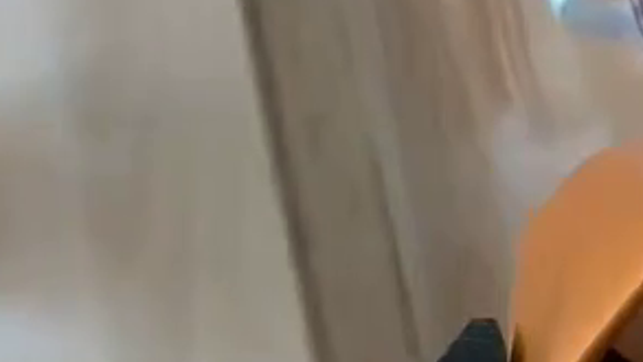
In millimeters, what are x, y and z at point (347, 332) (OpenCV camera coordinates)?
(11, 61, 288)

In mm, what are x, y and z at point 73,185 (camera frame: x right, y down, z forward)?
(-87, 2, 279)

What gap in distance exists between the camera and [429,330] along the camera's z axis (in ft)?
0.915

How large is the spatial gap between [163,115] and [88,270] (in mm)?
61

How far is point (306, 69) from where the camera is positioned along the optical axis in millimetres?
314

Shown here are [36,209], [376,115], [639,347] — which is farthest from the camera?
[376,115]

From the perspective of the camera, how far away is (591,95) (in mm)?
279

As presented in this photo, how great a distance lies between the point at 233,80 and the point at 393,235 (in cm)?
8.6

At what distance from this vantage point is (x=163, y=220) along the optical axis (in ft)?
0.879

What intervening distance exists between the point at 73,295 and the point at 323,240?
9.3 cm

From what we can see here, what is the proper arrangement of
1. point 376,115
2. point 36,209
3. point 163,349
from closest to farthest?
point 163,349, point 36,209, point 376,115

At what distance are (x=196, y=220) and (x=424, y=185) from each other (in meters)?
0.090

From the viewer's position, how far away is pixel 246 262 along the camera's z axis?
10.11 inches

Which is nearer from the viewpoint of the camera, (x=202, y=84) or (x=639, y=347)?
(x=639, y=347)

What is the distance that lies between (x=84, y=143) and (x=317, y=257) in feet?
0.312

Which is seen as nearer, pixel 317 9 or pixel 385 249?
pixel 385 249

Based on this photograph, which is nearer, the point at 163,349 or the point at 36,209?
the point at 163,349

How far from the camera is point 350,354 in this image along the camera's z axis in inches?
11.25

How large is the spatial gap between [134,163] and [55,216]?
34 millimetres

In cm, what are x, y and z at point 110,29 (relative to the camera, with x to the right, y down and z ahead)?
(-7.5, -5.5, 28.7)

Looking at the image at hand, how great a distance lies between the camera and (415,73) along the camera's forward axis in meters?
0.300

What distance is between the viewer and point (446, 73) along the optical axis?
297 millimetres

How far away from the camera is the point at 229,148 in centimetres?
26.7
